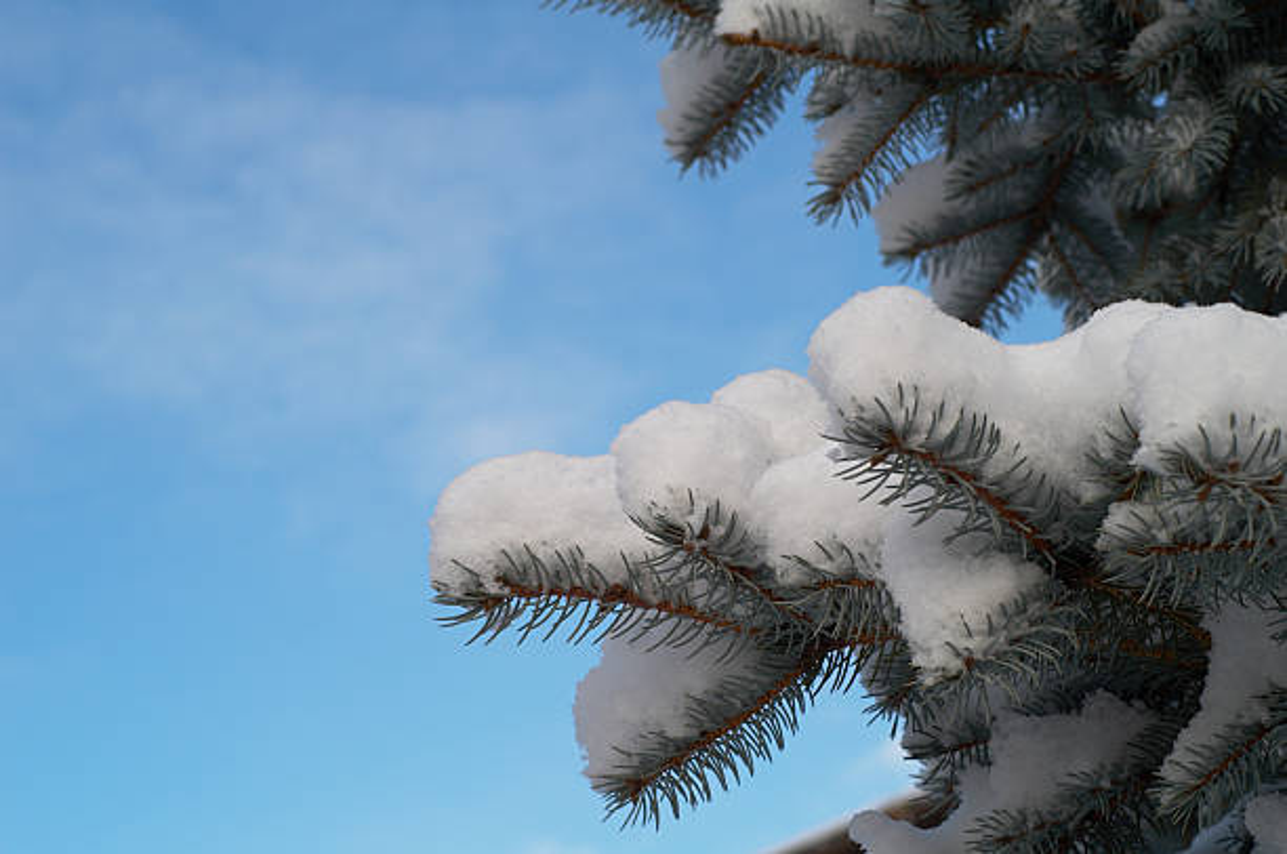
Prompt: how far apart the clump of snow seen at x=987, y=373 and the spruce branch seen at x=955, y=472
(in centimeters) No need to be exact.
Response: Just about 6 centimeters.

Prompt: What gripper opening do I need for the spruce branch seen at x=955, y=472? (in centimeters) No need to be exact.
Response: About 5 centimeters across.

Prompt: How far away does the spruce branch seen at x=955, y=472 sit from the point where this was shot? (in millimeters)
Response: Maybe 789 millimeters.

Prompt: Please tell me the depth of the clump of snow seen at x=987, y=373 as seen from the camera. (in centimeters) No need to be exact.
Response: 82 centimeters.

